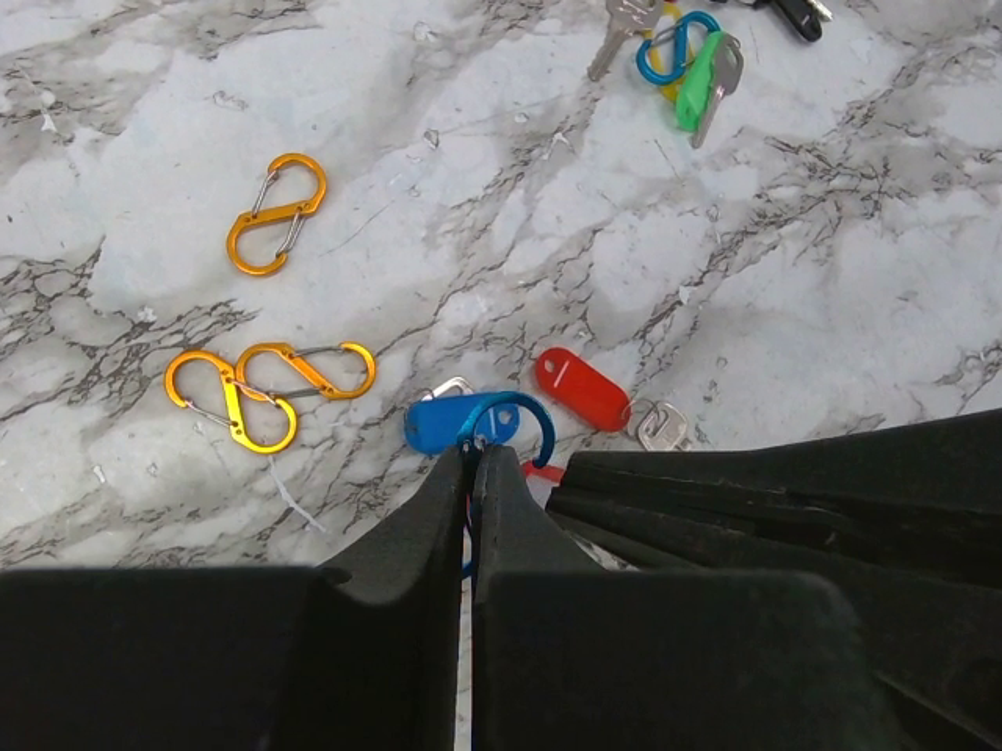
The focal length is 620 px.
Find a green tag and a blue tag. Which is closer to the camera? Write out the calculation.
Green tag: at (694, 94), depth: about 28.4 cm
Blue tag: at (432, 421), depth: about 24.4 cm
Comparison: 24.4 < 28.4
Closer: blue tag
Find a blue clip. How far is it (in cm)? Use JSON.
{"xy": [642, 53], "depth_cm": 27.6}
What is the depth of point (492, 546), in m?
0.08
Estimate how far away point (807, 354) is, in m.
0.30
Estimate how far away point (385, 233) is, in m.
0.25
